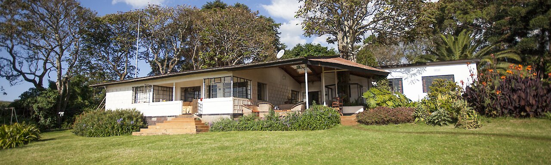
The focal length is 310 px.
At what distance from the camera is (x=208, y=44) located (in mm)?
26859

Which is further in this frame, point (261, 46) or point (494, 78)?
point (261, 46)

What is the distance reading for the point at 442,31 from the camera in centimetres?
2838

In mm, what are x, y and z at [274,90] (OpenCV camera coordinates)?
(-64, 445, 18578)

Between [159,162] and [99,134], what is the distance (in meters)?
8.96

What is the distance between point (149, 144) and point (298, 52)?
21.0 metres

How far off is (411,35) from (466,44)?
17.6 ft

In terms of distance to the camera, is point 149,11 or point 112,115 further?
point 149,11

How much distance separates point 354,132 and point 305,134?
5.14 feet

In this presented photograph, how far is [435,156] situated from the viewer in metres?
6.19

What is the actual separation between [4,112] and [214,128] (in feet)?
52.9

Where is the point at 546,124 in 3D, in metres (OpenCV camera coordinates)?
(7.26, 1.13, 8.43)

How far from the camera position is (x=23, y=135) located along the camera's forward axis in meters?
11.1

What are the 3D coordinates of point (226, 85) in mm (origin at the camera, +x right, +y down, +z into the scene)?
(-2409, 138, 15492)

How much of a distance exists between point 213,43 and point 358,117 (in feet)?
55.4

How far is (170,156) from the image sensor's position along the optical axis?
7340 mm

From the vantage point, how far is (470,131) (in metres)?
8.75

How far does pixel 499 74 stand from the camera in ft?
38.7

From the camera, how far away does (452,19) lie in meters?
27.5

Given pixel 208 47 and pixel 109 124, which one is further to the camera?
pixel 208 47

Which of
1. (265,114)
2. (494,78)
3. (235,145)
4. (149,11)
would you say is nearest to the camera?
(235,145)

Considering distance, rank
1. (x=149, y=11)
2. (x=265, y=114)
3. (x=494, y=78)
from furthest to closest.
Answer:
(x=149, y=11) > (x=265, y=114) > (x=494, y=78)

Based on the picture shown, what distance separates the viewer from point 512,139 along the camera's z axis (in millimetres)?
7090
